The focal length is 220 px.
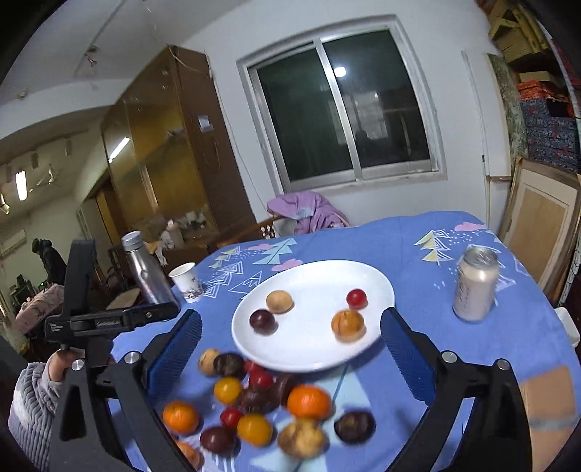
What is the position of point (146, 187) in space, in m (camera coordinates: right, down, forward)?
(-1.147, -0.476, 1.447)

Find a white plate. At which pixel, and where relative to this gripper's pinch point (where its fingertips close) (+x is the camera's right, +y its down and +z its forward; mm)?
[312, 349], offset (28, 104, 157)

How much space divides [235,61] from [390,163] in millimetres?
1335

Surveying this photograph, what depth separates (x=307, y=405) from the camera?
0.590ft

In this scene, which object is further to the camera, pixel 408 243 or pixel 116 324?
pixel 408 243

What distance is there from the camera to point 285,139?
152.6cm

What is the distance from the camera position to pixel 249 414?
7.72 inches

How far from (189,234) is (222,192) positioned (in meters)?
0.429

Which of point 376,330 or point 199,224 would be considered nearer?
point 376,330

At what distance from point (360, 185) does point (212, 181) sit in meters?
0.942

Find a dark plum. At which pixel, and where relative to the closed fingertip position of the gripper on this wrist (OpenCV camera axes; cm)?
(262,321), offset (-4.5, 7.5, 19.6)

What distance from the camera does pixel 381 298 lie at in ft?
1.042

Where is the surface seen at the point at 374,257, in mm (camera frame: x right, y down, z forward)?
(181, 23, 465)

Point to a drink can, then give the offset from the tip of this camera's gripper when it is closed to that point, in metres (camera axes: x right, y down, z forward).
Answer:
(474, 287), offset (0.228, 0.013, 0.079)

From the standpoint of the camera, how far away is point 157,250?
4.717 feet

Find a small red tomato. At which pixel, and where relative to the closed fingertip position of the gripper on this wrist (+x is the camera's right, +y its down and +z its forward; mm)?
(356, 298), offset (97, 40, 194)

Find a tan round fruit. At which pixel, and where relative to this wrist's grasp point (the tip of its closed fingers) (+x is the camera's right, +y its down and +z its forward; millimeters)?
[279,301], offset (-23, 55, 242)

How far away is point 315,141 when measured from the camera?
57.20 inches

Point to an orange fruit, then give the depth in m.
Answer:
[348, 324], 0.267 m

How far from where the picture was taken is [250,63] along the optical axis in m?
1.212

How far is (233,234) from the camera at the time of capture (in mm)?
1424

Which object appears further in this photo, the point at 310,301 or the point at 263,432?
the point at 310,301

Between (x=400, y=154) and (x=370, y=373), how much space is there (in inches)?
56.44
